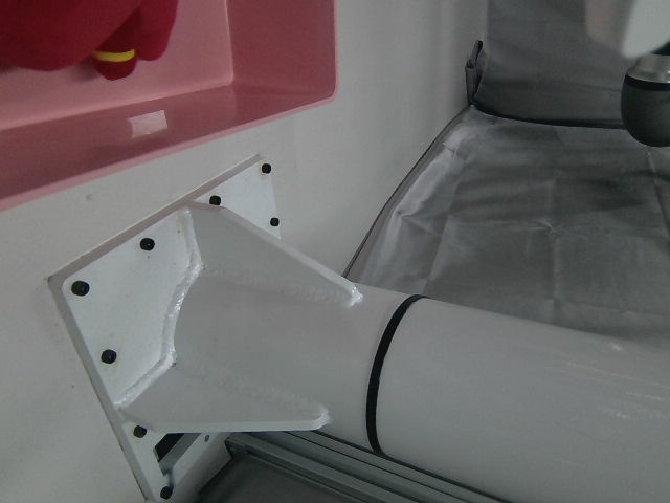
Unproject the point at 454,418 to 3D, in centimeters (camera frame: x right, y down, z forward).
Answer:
(7.4, 10.5, 30.3)

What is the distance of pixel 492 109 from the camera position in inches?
53.61

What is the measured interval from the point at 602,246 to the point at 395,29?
0.50 m

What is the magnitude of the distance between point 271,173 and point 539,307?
0.45 m

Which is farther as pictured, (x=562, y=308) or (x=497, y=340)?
(x=562, y=308)

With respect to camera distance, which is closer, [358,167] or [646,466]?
[646,466]

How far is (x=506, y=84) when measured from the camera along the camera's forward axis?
1.37 metres

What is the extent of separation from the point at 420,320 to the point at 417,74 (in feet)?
2.24

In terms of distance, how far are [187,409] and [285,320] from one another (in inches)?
3.89

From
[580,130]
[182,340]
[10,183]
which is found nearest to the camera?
[10,183]

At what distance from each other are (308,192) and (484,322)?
0.33m

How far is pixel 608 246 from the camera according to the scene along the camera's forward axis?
2.700ft

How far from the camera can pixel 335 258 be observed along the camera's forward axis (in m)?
0.72

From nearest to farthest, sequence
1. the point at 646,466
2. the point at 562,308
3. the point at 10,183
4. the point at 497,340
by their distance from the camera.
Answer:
the point at 10,183 < the point at 646,466 < the point at 497,340 < the point at 562,308

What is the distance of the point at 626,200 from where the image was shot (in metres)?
0.96

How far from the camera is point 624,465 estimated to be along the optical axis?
10.33 inches

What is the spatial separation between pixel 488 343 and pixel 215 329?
0.21 meters

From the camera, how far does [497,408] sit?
0.29m

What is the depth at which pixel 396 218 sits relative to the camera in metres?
0.86

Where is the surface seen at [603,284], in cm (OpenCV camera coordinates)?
(41.2, 5.1, 74.3)

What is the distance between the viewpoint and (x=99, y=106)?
1.058 feet

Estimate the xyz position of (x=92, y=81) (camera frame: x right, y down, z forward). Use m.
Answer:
(-0.159, -0.111, 0.314)

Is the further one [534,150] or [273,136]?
[534,150]
